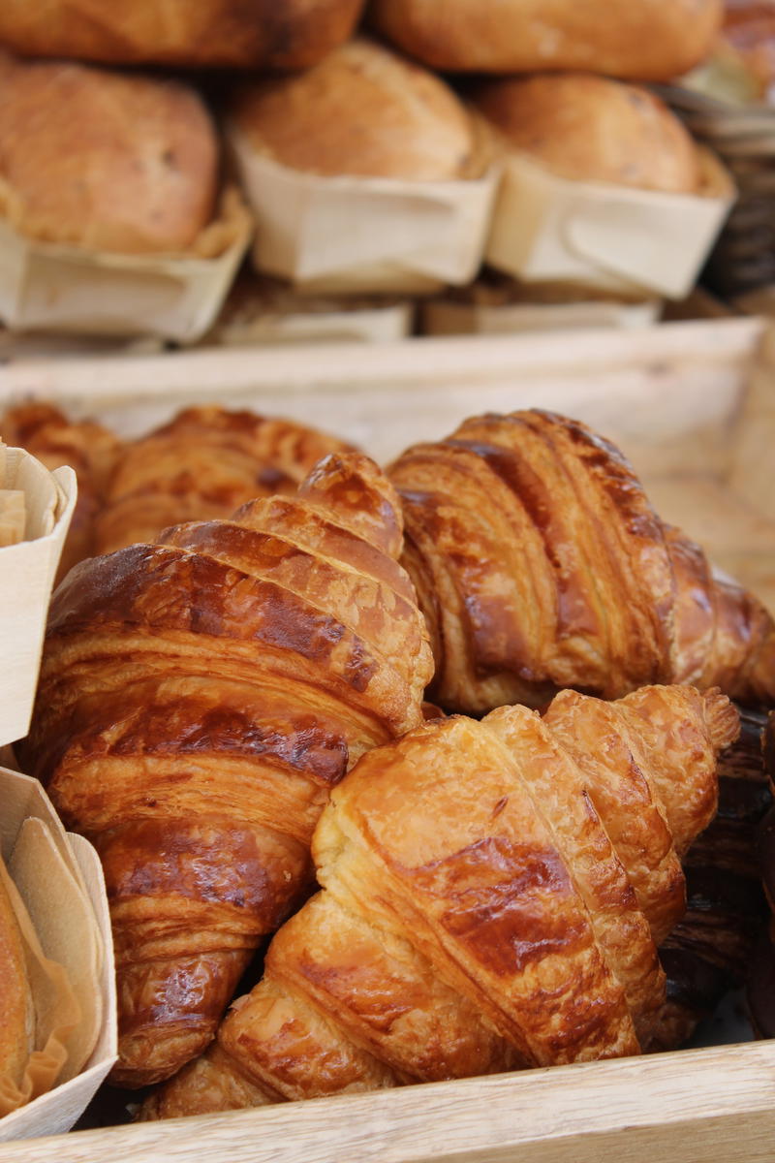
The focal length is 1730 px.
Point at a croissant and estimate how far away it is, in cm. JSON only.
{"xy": [221, 728], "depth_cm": 40.1}
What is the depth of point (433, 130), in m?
0.684
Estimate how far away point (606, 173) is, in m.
0.696
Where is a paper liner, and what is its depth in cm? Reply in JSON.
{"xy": [362, 226], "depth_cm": 68.3}
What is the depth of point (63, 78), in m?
0.661
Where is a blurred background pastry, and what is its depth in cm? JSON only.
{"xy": [359, 118], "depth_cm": 67.8}
